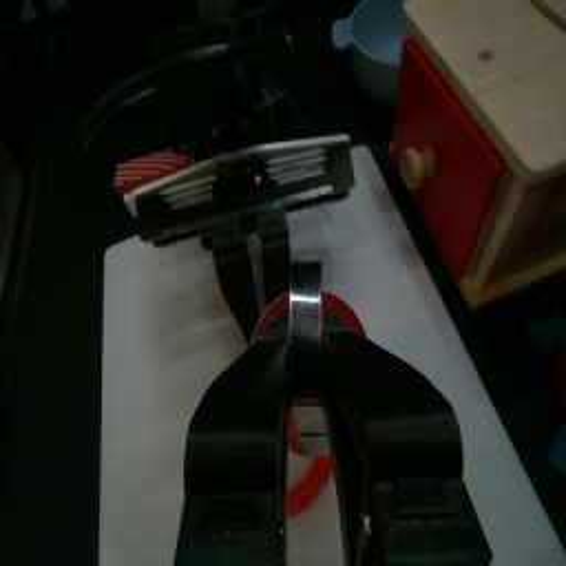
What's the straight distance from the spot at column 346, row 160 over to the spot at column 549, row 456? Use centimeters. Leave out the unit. 18.7
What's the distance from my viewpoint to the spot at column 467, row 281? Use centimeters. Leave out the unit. 25.8
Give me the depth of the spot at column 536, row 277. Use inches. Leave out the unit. 9.9
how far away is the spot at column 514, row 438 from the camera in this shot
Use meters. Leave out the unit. 0.217
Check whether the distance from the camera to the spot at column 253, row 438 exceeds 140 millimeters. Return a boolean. false
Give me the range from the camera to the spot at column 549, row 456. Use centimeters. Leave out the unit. 21.0
